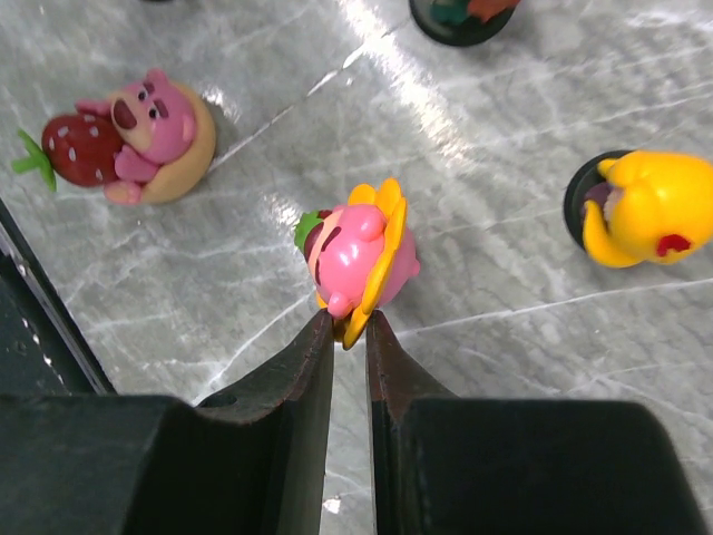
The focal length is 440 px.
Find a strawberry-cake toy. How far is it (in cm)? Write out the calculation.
Location: (139, 144)
Opposite edges: (48, 184), (209, 114)
Size in pixels = √((209 - 48)² + (184 - 114)²) = 176 px
True size ≈ 7.3 cm
Depth = focal length × true size / size in pixels = 440 × 7.3 / 176 = 18.2 cm
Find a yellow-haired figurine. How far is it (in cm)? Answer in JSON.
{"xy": [637, 205], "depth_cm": 13.0}
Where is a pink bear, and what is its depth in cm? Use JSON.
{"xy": [152, 116], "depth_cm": 18.3}
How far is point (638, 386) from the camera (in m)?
0.19
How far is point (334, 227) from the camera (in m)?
0.14
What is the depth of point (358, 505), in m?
0.21
